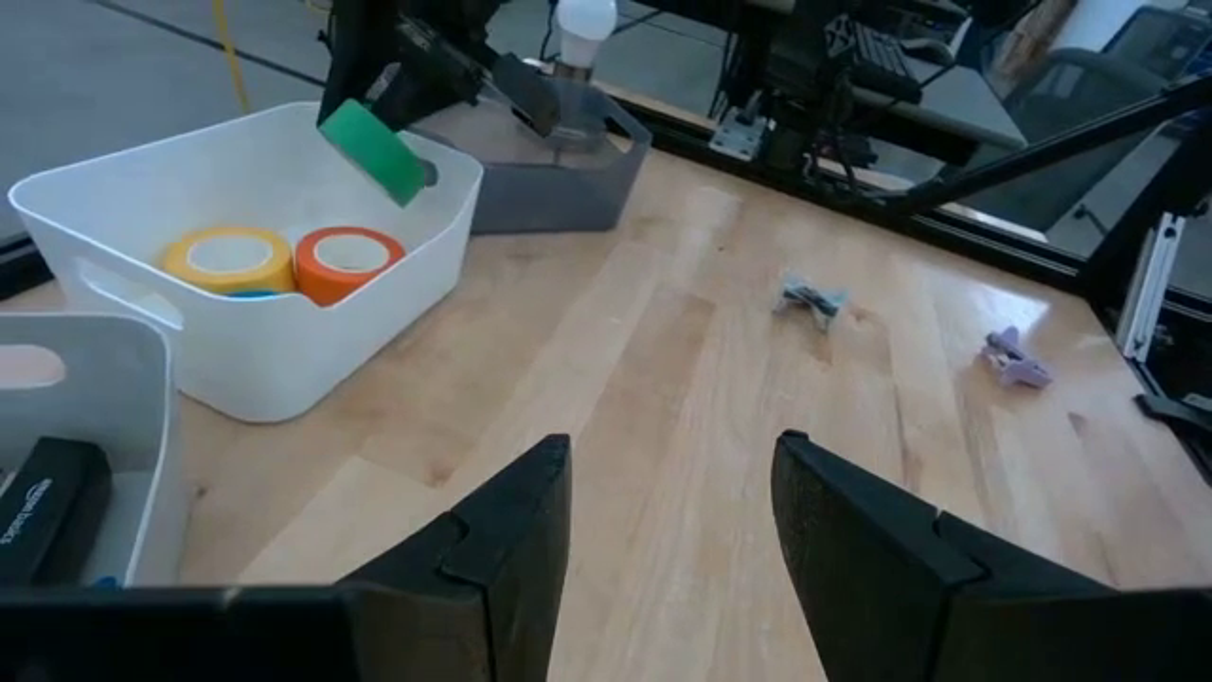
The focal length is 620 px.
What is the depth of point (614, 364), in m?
0.39
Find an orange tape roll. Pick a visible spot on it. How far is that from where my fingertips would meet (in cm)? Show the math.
Where the fingertips would meet: at (667, 454), depth ≈ 11.0 cm
Orange tape roll: at (343, 254), depth ≈ 35.9 cm
Ahead = object depth - fingertip depth = 35.9 - 11.0 = 24.9 cm
Right of the fingertips ≈ -16.7 cm
Down from the fingertips ≈ -7.3 cm
Straight-line distance = sqrt(ahead^2 + right^2 + down^2) = sqrt(24.9^2 + (-16.7)^2 + (-7.3)^2) = 30.9 cm
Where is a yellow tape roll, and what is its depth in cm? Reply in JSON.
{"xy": [230, 258], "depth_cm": 33.2}
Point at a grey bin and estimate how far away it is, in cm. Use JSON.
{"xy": [561, 177], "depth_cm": 45.8}
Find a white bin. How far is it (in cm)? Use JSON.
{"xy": [254, 173], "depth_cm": 37.6}
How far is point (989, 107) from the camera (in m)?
1.01
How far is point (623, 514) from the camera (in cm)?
29.8
